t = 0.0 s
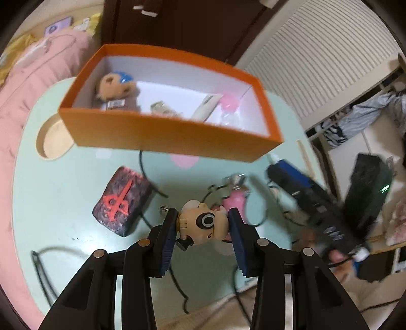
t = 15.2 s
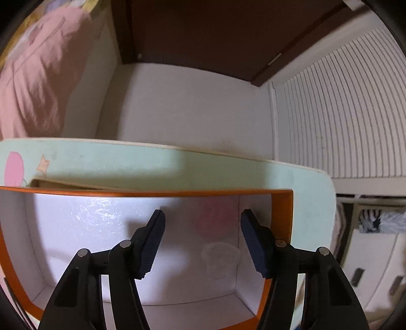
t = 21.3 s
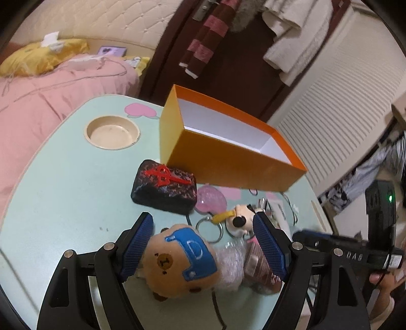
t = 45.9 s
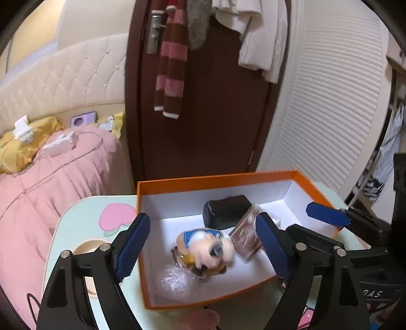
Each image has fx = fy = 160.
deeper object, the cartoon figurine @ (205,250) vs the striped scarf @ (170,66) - The striped scarf.
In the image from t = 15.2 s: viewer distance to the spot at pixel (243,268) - 5.5in.
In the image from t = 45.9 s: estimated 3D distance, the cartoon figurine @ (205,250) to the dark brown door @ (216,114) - 28.2in.
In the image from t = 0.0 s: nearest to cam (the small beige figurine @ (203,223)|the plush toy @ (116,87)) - The small beige figurine.
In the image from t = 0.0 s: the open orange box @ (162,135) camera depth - 5.7in.
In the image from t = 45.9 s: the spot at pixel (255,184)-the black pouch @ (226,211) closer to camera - The black pouch @ (226,211).
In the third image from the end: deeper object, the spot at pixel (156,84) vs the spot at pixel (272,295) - The spot at pixel (156,84).
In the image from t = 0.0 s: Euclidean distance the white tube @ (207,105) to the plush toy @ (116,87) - 5.5in.
